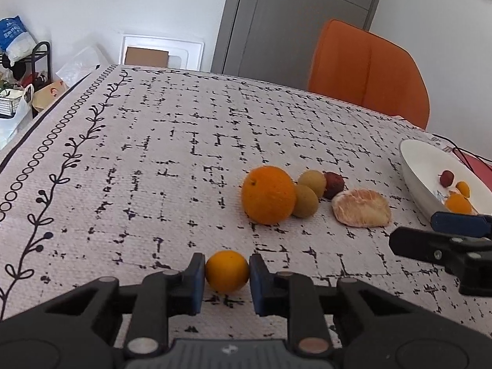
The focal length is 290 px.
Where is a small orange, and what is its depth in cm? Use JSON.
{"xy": [267, 194], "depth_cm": 19.9}
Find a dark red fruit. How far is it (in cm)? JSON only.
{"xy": [334, 180], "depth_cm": 25.5}
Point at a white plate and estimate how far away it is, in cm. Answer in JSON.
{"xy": [424, 162], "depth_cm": 34.8}
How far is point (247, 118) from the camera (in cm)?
35.3
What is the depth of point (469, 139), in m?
0.84
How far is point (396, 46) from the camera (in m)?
0.76
